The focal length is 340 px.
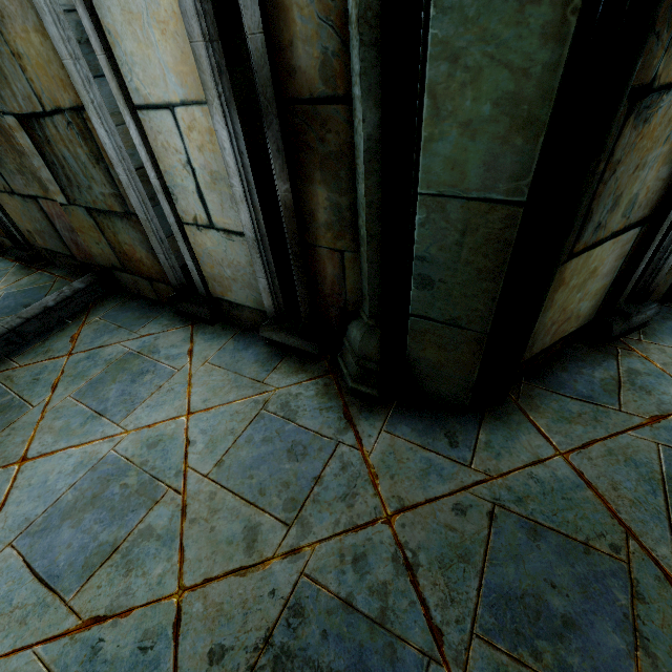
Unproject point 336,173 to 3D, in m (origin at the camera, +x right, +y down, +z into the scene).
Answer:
(0.00, -0.72, 1.49)

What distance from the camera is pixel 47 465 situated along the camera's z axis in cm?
191

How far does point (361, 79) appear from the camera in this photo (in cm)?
114

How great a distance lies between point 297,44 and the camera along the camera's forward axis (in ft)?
4.09

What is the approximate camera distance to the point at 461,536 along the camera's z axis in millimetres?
1467

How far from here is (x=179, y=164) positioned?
191 centimetres

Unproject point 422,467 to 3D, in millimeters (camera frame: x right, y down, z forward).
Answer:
(441, 670, 1709)

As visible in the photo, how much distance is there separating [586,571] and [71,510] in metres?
2.37

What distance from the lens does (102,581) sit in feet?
4.80

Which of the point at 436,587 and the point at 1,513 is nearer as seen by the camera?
the point at 436,587

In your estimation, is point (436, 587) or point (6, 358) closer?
point (436, 587)

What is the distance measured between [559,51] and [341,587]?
1909 mm

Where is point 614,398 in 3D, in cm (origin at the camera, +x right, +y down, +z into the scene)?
(158, 35, 191)

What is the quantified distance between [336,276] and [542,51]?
1.20 metres

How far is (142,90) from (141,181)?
60cm

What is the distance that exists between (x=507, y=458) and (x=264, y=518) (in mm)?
1242

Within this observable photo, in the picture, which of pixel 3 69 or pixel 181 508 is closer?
pixel 181 508

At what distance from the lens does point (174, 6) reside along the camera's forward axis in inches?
54.1

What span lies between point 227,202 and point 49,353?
2.03 metres

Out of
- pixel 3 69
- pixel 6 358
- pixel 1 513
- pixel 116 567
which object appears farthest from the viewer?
pixel 6 358

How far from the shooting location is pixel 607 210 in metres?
1.45

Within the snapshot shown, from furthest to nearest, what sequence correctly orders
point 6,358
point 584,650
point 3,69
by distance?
point 6,358
point 3,69
point 584,650

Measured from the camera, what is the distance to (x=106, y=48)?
1.62 m
